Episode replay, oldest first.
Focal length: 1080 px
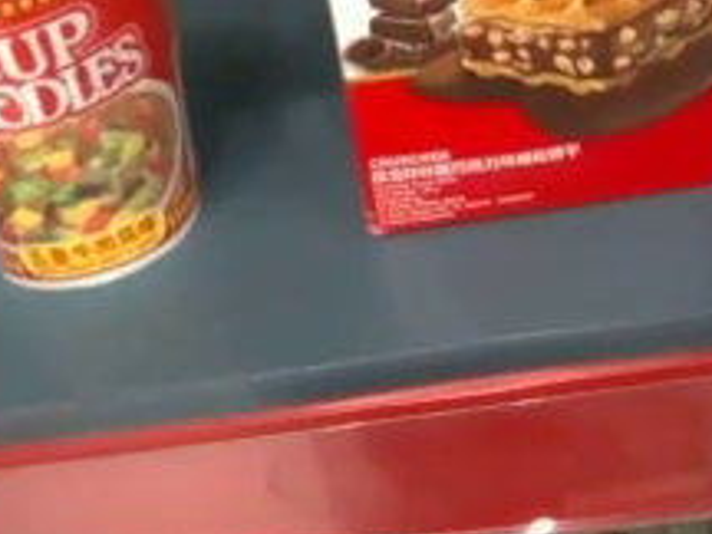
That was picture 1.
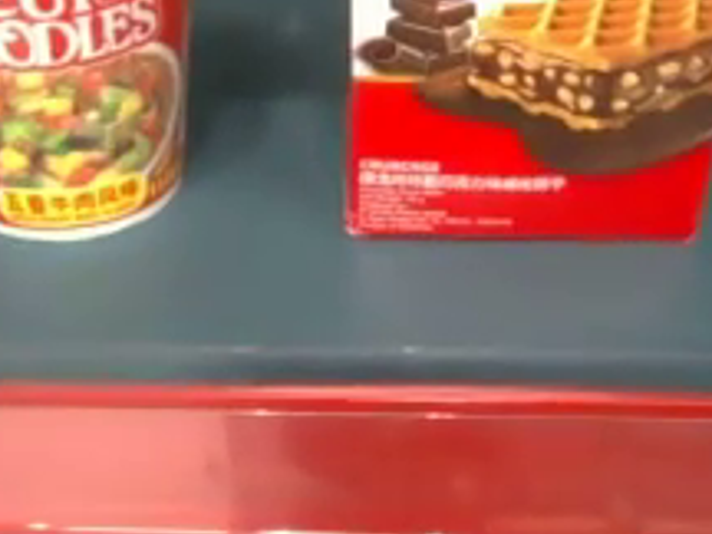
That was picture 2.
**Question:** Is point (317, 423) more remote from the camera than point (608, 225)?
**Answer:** no

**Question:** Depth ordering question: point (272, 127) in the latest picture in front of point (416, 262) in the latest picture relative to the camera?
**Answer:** no

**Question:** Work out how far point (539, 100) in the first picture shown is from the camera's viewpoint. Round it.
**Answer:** 11 inches

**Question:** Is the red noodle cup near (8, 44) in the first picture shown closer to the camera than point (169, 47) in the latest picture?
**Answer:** yes

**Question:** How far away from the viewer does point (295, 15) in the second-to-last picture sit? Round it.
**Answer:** 16 inches

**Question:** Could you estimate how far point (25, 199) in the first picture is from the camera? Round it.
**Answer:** 11 inches

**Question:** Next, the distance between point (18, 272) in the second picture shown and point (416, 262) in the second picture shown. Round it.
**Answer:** 4 inches

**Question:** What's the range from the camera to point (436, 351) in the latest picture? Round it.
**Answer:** 10 inches

